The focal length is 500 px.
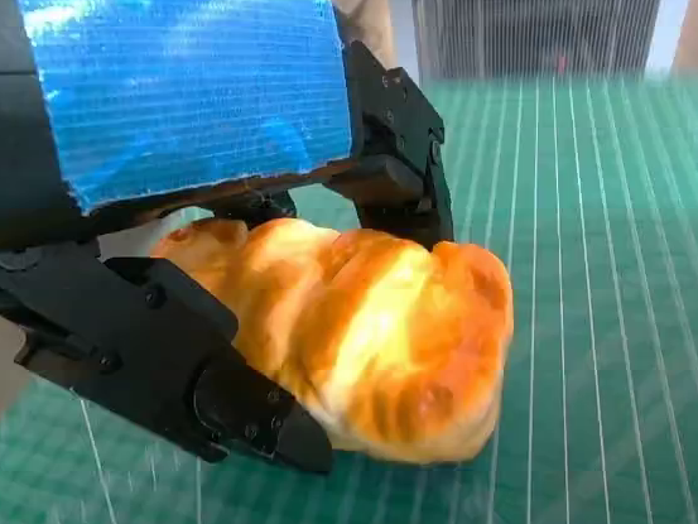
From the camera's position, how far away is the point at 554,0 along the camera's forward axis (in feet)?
3.31

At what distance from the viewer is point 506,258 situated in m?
0.20

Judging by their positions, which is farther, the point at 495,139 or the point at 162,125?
the point at 495,139

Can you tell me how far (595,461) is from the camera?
13.5 centimetres

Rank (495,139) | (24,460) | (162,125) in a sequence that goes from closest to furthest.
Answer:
(162,125) < (24,460) < (495,139)

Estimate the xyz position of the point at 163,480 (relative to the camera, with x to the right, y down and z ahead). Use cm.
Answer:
(-5.7, 6.7, 15.3)

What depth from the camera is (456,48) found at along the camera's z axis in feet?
3.80

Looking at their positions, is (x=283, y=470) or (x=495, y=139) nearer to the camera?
(x=283, y=470)

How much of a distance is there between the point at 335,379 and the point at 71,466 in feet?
0.36

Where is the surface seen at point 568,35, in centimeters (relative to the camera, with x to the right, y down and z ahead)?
(47.4, -48.8, 104.8)

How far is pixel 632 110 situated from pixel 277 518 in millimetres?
263

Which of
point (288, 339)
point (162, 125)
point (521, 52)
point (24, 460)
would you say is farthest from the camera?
point (521, 52)

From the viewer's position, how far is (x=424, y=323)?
0.12 meters

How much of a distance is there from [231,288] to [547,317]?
11.1 centimetres

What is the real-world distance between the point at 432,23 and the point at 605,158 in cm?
102.7

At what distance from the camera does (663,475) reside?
0.13 metres

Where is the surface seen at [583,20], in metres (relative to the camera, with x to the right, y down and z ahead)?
(0.491, -0.504, 1.014)

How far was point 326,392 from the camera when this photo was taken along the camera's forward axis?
10.8 cm

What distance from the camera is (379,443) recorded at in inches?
4.44

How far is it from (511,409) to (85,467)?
137 millimetres

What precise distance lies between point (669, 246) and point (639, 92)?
0.437 feet

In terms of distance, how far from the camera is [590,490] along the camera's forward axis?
13.0cm

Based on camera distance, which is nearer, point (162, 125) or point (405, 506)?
point (162, 125)
